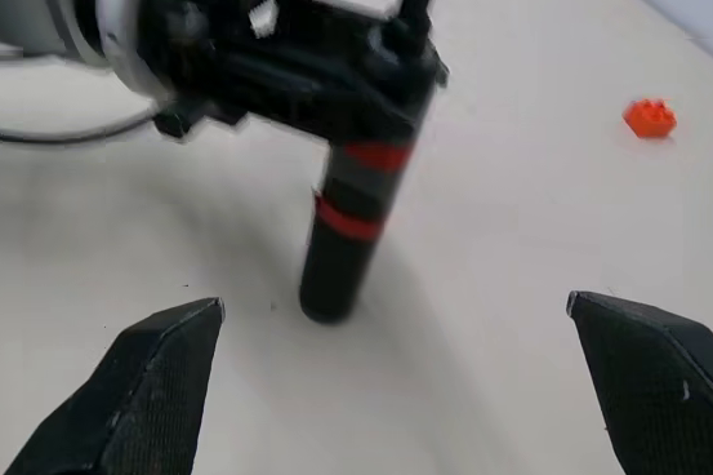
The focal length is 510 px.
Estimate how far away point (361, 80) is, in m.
0.161
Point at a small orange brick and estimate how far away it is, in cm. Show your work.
Location: (650, 118)
Edge pixels: (650, 100), (650, 137)
Size in pixels = 137 - 100 = 37 px
Physical size: about 3.5 cm
Depth = focal length * physical size / size in pixels = 510 * 3.5 / 37 = 48.2 cm
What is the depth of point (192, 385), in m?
0.085
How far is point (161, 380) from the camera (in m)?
0.072
